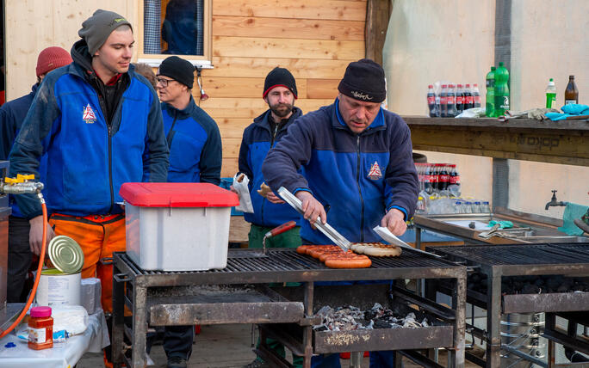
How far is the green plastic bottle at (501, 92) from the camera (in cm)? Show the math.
Edges: (502, 62), (502, 115)
Physical span: about 37.8 cm
Span in the image = 115 - 62 = 53 px
Focal length: about 730 px
Distance = focal length * physical span / span in the image = 730 * 37.8 / 53 = 520.6 cm
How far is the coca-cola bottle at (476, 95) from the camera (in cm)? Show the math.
Edges: (475, 83), (477, 107)
Physical span: about 18.5 cm
Span in the image = sqrt((477 - 475)^2 + (107 - 83)^2) = 24 px
Distance = focal length * physical span / span in the image = 730 * 18.5 / 24 = 562.7 cm
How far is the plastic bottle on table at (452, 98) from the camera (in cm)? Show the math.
Edges: (452, 83), (451, 117)
Physical span: about 25.8 cm
Span in the image = sqrt((452 - 451)^2 + (117 - 83)^2) = 34 px
Distance = focal length * physical span / span in the image = 730 * 25.8 / 34 = 553.9 cm
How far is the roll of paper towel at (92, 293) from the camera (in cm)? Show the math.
Edges: (90, 278), (90, 314)
Physical span: about 15.6 cm
Span in the image = 314 - 278 = 36 px
Distance = focal length * physical span / span in the image = 730 * 15.6 / 36 = 316.3 cm
